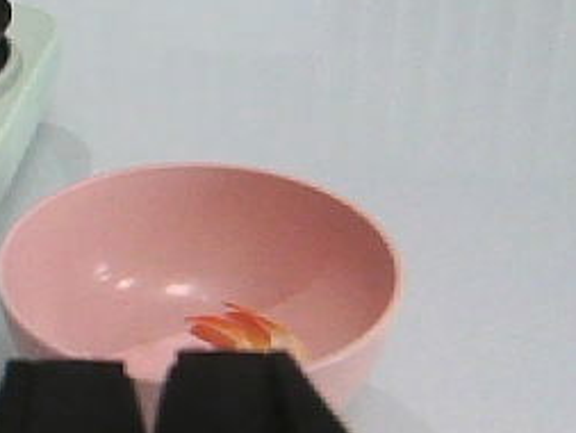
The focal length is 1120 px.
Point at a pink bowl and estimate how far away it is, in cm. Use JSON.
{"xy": [133, 251], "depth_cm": 42.0}
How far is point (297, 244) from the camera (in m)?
0.413
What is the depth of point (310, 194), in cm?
41.0
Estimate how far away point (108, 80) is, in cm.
65.4
